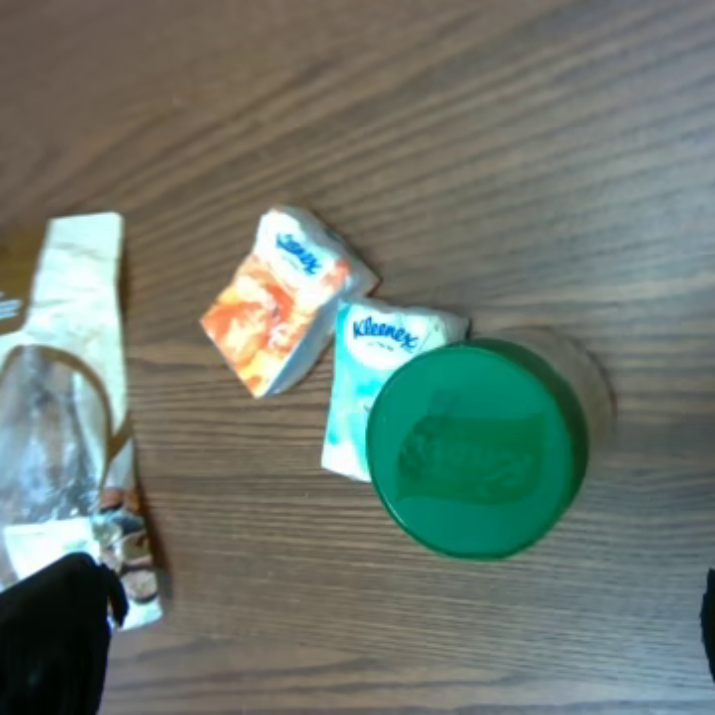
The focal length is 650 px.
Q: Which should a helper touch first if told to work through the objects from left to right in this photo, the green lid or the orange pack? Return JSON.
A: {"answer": "the orange pack"}
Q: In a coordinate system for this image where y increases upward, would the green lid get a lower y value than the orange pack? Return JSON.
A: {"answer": "yes"}
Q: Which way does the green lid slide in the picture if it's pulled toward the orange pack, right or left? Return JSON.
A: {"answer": "left"}
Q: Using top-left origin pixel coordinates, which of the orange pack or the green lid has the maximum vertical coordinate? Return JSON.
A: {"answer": "the green lid"}
